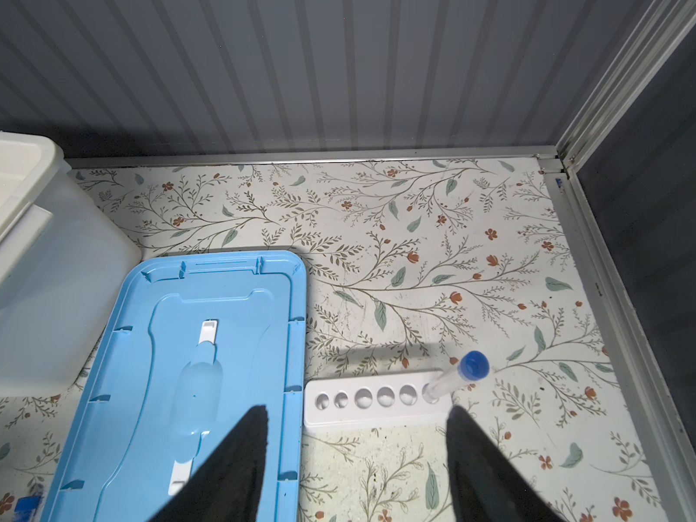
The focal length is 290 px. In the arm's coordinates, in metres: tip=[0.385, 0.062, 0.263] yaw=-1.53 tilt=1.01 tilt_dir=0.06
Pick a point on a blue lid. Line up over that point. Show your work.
Blue lid: at (170, 392)
Going straight down, the gripper lands at: (363, 436)
Offset right in the picture: about -0.218 m
Offset up in the picture: about 0.042 m
Picture right, in the arm's axes = (cos(yaw), sin(yaw)) = (cos(-1.53), sin(-1.53)) = (0.041, -0.999)
Picture up, in the arm's axes = (-sin(yaw), cos(yaw)) = (0.999, 0.041)
Move = offset right * picture right + offset up * picture up = -0.218 * (0.041, -0.999) + 0.042 * (0.999, 0.041) = (0.033, 0.220) m
Target = tip + move = (0.385, 0.062) + (0.033, 0.220) = (0.418, 0.282) m
Length of the move = sqrt(0.033^2 + 0.220^2) = 0.222 m
Already lined up (within 0.02 m)? 0.222 >= 0.02, so no
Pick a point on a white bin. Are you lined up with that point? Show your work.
White bin: at (45, 258)
Going straight down, the gripper lands at: (363, 436)
Offset right in the picture: about -0.309 m
Offset up in the picture: about 0.144 m
Picture right, in the arm's axes = (cos(yaw), sin(yaw)) = (cos(-1.53), sin(-1.53)) = (0.041, -0.999)
Picture up, in the arm's axes = (-sin(yaw), cos(yaw)) = (0.999, 0.041)
Move = offset right * picture right + offset up * picture up = -0.309 * (0.041, -0.999) + 0.144 * (0.999, 0.041) = (0.131, 0.315) m
Target = tip + move = (0.385, 0.062) + (0.131, 0.315) = (0.516, 0.377) m
Length of the move = sqrt(0.131^2 + 0.315^2) = 0.341 m
Lined up (within 0.02 m)? 0.341 >= 0.02, so no
